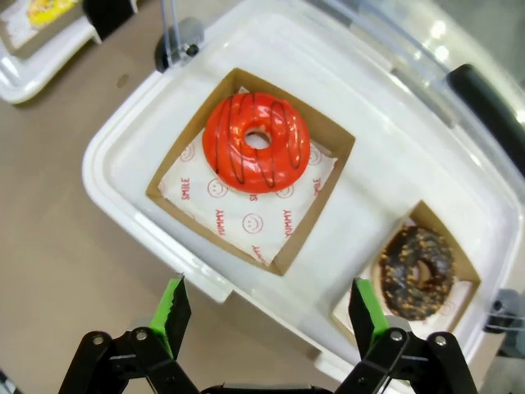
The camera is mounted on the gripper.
Operator: Asked to hand over the left-hand one of the two as seen in the picture, which would you give, the red glazed donut at column 252, row 170 or the dark chocolate donut at column 413, row 299?
Robot: the red glazed donut
Operator: After the red glazed donut at column 252, row 170 and the dark chocolate donut at column 413, row 299 trade places, the red glazed donut at column 252, row 170 ends up on which side of where it started in the image, left or right?
Robot: right
